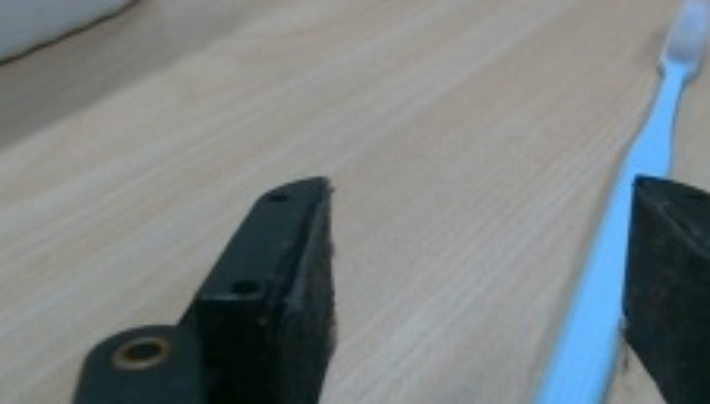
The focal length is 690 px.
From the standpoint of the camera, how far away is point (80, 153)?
0.193 meters

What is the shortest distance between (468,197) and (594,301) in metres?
0.045

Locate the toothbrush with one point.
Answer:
(616, 276)

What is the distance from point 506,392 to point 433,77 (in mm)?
108

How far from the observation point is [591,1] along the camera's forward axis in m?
0.250

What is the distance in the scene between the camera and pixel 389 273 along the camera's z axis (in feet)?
0.550

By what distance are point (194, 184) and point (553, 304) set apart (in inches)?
3.85

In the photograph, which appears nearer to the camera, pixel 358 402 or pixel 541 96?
pixel 358 402

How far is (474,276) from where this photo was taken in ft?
0.544

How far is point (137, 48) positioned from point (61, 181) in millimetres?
60

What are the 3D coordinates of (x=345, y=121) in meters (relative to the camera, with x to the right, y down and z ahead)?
(-0.002, -0.024, 0.202)

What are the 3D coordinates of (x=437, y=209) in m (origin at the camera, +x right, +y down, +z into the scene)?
(0.022, 0.002, 0.181)

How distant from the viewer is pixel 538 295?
0.531ft

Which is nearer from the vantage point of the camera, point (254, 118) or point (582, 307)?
point (582, 307)

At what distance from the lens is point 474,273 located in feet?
0.548

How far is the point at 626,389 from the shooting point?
0.143 m

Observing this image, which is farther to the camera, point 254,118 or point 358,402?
point 254,118

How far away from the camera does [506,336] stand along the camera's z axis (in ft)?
0.507
